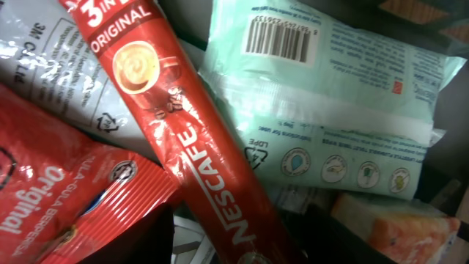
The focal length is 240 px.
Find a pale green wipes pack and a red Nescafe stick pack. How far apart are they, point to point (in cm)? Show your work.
Pale green wipes pack: at (326, 88), depth ~ 9.4 cm
Red Nescafe stick pack: at (126, 30), depth ~ 7.7 cm
Difference across the image ~ 7.3 cm
Depth difference = 9.4 - 7.7 = 1.7 cm
Straight-line distance = sqrt(difference across the image**2 + depth difference**2) = sqrt(7.3**2 + 1.7**2) = 7.5 cm
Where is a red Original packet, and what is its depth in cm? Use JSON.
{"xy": [142, 189], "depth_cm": 8.9}
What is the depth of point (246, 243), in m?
0.086
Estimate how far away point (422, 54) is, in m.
0.110
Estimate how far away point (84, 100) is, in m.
0.089
